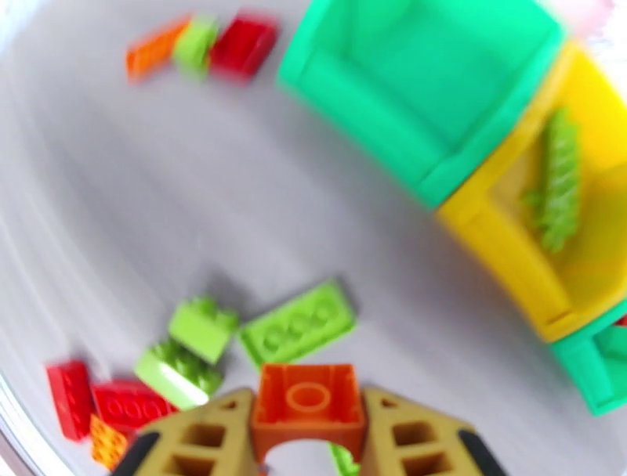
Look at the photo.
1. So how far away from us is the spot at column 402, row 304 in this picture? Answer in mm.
193
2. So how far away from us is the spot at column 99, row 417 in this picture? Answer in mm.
175
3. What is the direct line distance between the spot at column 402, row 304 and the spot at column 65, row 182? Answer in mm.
269
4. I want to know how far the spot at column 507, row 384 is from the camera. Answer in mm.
186
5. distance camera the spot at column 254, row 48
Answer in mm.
190
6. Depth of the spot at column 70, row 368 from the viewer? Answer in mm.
173
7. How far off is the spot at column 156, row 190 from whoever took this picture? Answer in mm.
201
